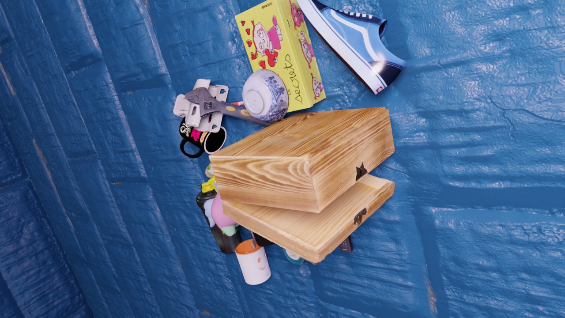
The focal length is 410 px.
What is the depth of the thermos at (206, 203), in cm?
119.8
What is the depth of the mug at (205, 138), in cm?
109.2
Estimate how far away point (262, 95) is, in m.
0.814
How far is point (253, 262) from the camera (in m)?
1.136
